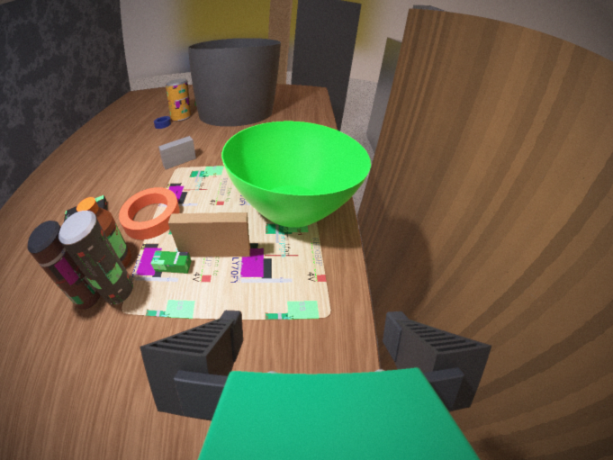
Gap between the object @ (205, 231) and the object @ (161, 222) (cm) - 5.2 centimeters
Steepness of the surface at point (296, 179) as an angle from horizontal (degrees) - 53°
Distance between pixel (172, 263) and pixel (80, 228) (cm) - 14.3 centimeters
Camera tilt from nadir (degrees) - 45°
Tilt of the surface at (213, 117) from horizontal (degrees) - 83°
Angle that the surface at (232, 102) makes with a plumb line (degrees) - 5°
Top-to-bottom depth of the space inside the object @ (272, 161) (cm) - 10.9 centimeters
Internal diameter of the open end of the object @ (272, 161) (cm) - 22.3 centimeters
